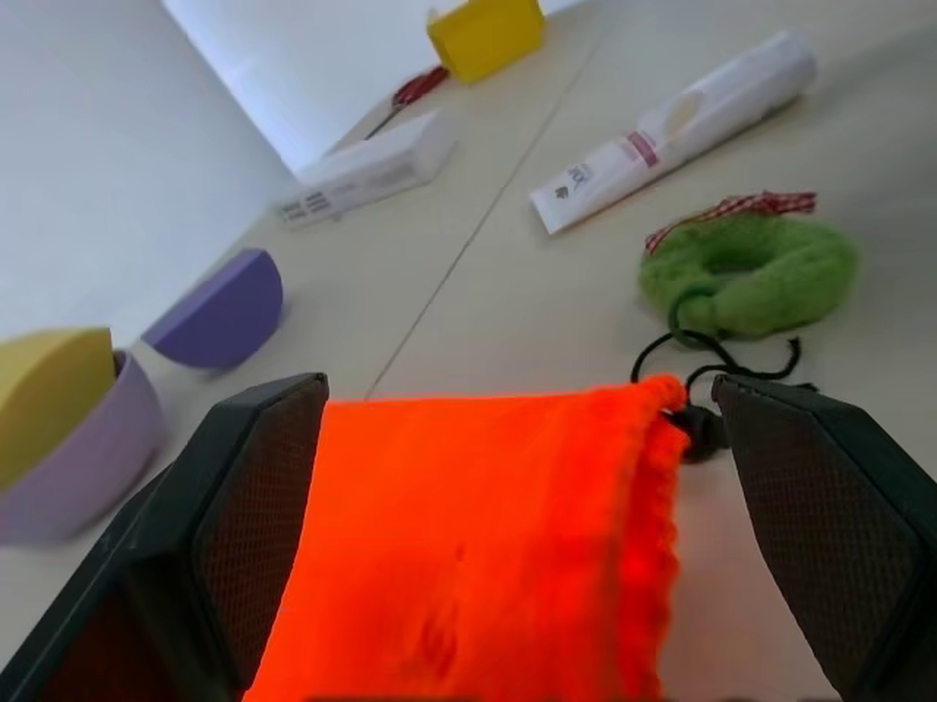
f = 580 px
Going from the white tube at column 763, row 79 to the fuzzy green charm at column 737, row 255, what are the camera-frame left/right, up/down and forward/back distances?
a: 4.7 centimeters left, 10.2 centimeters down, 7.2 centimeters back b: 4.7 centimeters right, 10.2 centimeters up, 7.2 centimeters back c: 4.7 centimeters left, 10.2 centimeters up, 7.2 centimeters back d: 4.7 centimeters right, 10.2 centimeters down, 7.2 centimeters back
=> a
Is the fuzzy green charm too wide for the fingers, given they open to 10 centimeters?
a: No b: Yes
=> a
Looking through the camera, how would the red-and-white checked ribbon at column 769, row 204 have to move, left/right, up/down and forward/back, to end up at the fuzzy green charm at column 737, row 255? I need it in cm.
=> 0.9 centimeters left, 1.8 centimeters down, 0.7 centimeters forward
